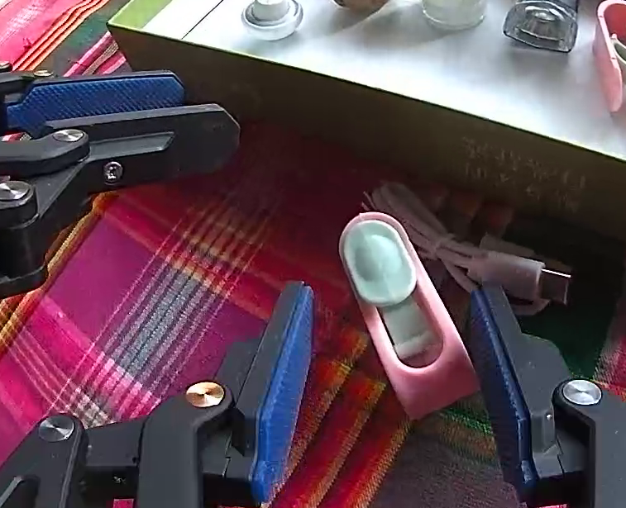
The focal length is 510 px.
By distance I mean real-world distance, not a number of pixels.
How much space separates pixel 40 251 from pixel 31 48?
259 mm

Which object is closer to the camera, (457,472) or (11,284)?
(11,284)

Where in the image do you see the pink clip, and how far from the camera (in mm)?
[403,318], 114 mm

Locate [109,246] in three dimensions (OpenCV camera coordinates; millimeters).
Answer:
(-72, -1, 171)

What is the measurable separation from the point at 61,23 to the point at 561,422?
33.2cm

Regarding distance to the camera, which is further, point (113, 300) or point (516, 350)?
point (113, 300)

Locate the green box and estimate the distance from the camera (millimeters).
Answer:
(556, 178), 117 millimeters

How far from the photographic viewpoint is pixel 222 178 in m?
0.172

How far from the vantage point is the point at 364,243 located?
11.9 cm

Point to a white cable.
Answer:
(473, 251)

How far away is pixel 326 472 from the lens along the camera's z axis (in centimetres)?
12.0

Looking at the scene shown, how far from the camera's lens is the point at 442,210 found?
0.145 metres

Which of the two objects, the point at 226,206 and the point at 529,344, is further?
the point at 226,206

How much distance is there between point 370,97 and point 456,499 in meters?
0.105

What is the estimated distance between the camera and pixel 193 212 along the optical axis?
0.169 meters

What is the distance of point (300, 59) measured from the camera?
19.1 cm

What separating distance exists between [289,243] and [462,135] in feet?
0.199

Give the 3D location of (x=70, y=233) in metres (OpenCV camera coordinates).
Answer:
(-0.093, -0.005, 0.179)

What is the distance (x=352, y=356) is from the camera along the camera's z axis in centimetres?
13.2

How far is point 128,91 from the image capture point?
14.6cm
